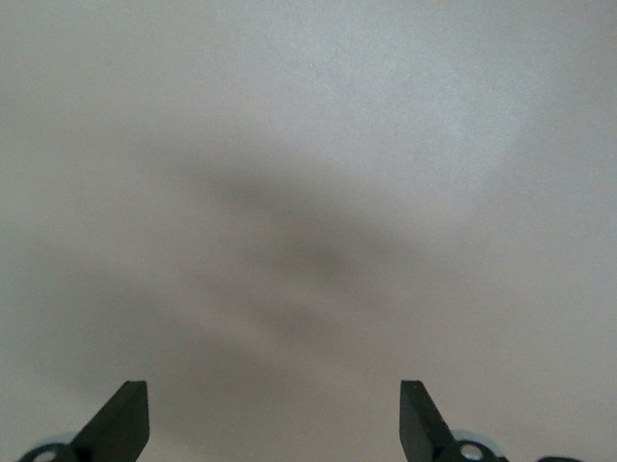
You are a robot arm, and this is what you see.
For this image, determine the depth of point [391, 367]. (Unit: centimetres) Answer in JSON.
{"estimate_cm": 39.1}
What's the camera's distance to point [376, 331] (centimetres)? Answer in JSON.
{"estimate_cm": 38.4}
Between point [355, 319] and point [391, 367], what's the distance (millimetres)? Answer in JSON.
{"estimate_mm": 57}
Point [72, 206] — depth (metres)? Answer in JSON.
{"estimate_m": 0.378}
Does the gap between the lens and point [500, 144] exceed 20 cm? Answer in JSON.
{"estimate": true}
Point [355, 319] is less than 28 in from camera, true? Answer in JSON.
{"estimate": true}
